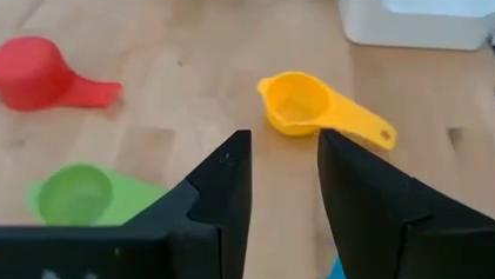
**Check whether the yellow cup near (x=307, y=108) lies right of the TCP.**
yes

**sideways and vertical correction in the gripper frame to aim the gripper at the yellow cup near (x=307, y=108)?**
right 0.05 metres, then down 0.10 metres

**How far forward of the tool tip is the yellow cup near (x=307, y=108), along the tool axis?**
0.26 metres

